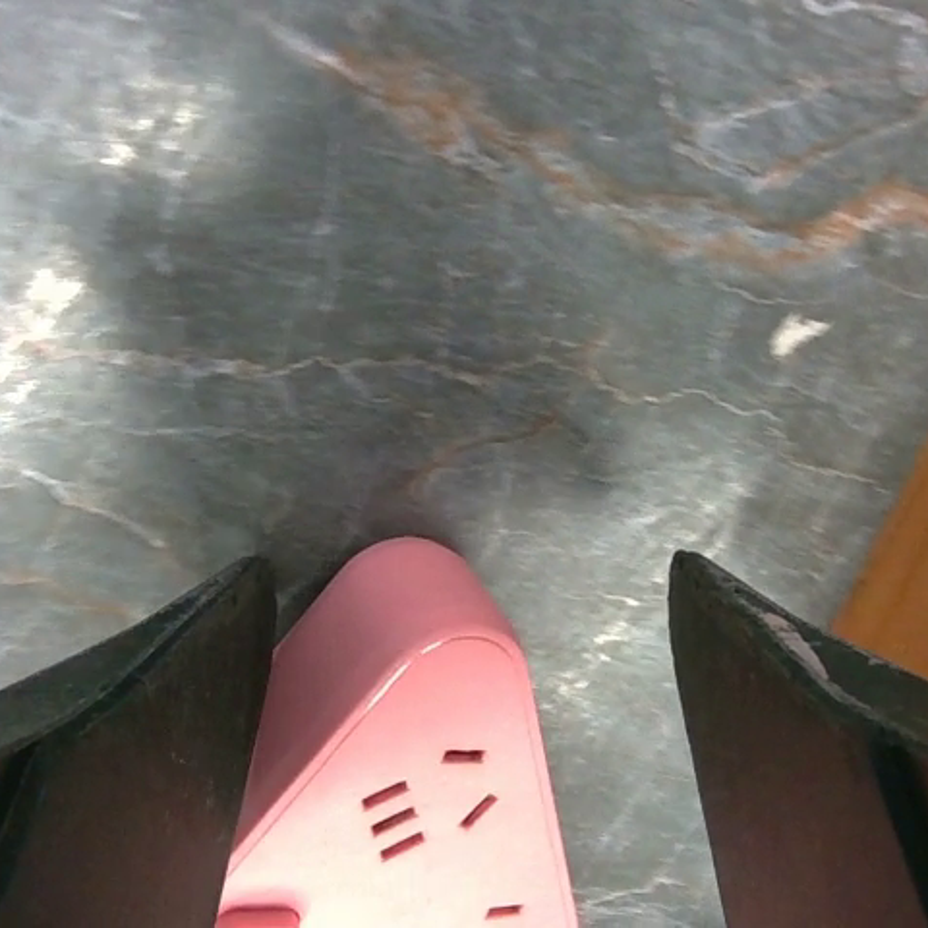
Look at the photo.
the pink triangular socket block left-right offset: 0.01 m left.
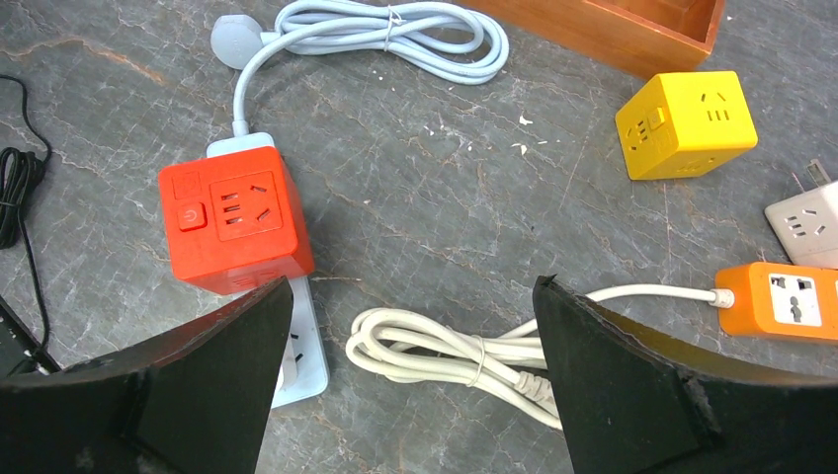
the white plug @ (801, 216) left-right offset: 0.28 m right.
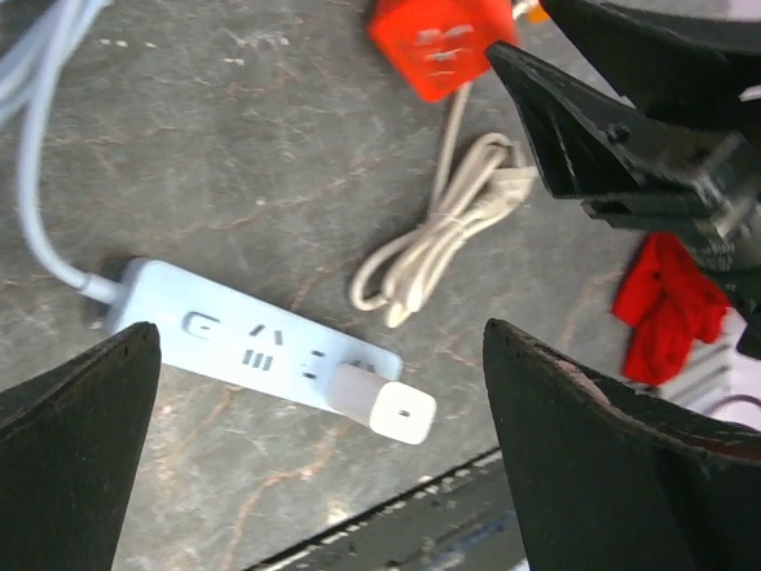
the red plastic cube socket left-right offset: 0.07 m right.
